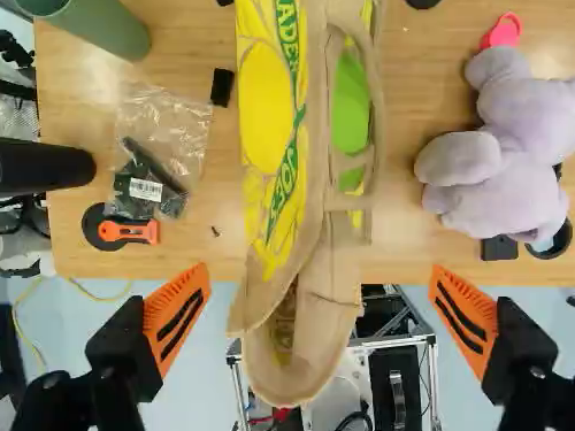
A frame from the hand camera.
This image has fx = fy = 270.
In three-dimensional space, how far apart are the spot at pixel (x=368, y=267) and the spot at pixel (x=558, y=24)? Round it. Don't use digits.
Fifty-four centimetres.
Please tell me the depth of the spot at pixel (x=368, y=267) as seen from the camera. Round it. Don't use digits.
Fifty-two centimetres.
Find which of the spot at pixel (x=311, y=6) and the spot at pixel (x=558, y=24) lies farther from the camera.
The spot at pixel (x=558, y=24).
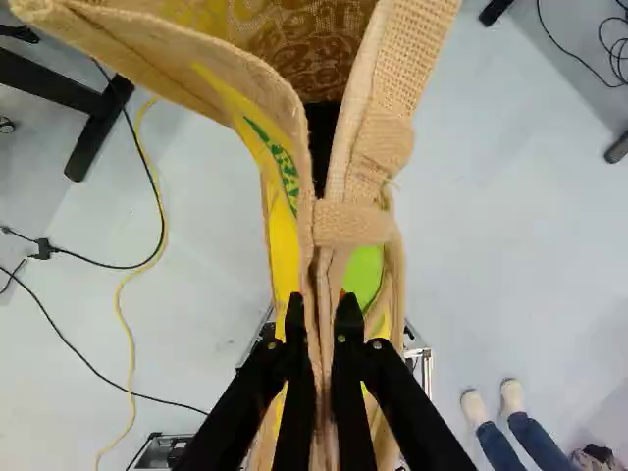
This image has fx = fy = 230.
In three-dimensional space, how far apart are the spot at pixel (x=522, y=366) and the spot at pixel (x=65, y=312)? Round it. Don't use digits.
Two hundred fifty centimetres.
Please tell me the depth of the spot at pixel (x=150, y=457) as seen from the camera. Round it. Don't use digits.
One hundred twenty-eight centimetres.
